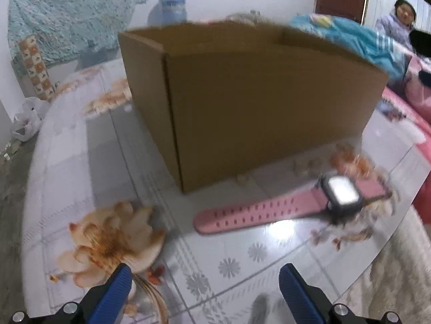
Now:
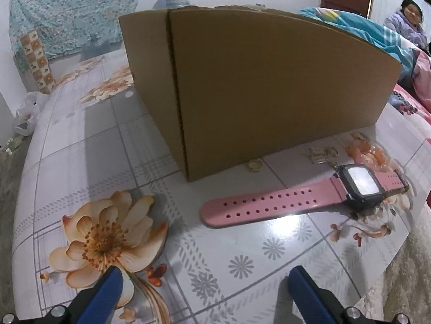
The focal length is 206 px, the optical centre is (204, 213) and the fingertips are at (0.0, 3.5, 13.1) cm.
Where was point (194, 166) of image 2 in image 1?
[188, 181]
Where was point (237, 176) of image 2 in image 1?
[226, 189]
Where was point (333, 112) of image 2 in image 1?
[316, 126]
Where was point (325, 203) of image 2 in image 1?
[305, 212]
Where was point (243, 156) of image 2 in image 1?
[232, 171]
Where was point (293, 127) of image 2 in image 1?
[277, 143]
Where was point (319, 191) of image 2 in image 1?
[300, 201]
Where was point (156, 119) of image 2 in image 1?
[154, 135]
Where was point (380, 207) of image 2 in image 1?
[361, 213]
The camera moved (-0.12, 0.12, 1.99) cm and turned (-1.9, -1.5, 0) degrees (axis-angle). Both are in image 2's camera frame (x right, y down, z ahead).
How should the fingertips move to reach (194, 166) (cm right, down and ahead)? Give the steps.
Match in image 1: (188, 181)
Lens distortion: small
Without the rotation = (188, 181) rotated by (1.9, 1.5, 0) degrees = (193, 174)
Disparity in y = 174 − 166 = 8 px, too small to triangulate
Depth ≈ 13.7 cm
Right of the camera = (x − centre x) × depth / focal length = (194 − 204) × 13.7 / 206 = -0.7 cm
Down from the camera = (y − centre y) × depth / focal length = (166 − 213) × 13.7 / 206 = -3.1 cm
Offset = (right, down, depth) − fingertips = (-0.7, -3.1, 13.7) − (0.0, 3.5, 13.1) = (-0.7, -6.6, 0.6) cm
Between the fingers? no
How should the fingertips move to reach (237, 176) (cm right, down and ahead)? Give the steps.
Match in image 1: (226, 189)
Lens distortion: small
Without the rotation = (226, 189) rotated by (1.9, 1.5, 0) degrees = (232, 182)
Disparity in y = 182 − 176 = 6 px, too small to triangulate
Depth ≈ 15.3 cm
Right of the camera = (x − centre x) × depth / focal length = (237 − 204) × 15.3 / 206 = 2.5 cm
Down from the camera = (y − centre y) × depth / focal length = (176 − 213) × 15.3 / 206 = -2.7 cm
Offset = (right, down, depth) − fingertips = (2.5, -2.7, 15.3) − (0.0, 3.5, 13.1) = (2.5, -6.2, 2.2) cm
Between the fingers? no
